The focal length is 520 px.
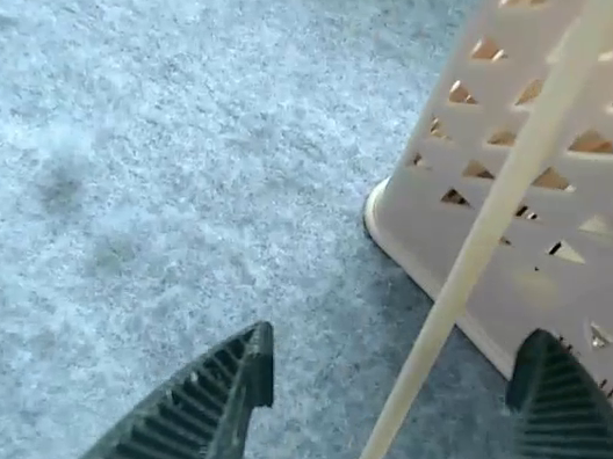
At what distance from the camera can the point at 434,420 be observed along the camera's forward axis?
0.563 ft

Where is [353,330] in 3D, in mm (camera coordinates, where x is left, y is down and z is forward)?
(-16, 35, 181)

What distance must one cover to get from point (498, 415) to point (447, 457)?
2.3 cm

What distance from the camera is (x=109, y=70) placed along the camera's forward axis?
8.46 inches

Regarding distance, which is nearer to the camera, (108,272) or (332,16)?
(108,272)

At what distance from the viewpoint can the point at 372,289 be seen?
189 millimetres

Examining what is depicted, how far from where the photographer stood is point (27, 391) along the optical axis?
0.528 feet

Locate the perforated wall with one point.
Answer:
[534, 187]

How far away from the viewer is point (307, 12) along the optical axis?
245 millimetres

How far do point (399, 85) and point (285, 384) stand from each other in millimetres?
140

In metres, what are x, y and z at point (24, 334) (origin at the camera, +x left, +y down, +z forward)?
(0.089, 0.033, 0.168)

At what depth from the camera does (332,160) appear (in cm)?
21.1

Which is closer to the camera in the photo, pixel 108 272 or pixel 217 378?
pixel 217 378

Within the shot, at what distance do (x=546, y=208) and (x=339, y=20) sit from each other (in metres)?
0.156

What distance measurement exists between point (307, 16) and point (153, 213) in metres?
0.120

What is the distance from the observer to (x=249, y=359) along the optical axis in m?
0.116

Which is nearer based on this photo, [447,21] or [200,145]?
[200,145]

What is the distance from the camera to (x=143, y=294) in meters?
0.177
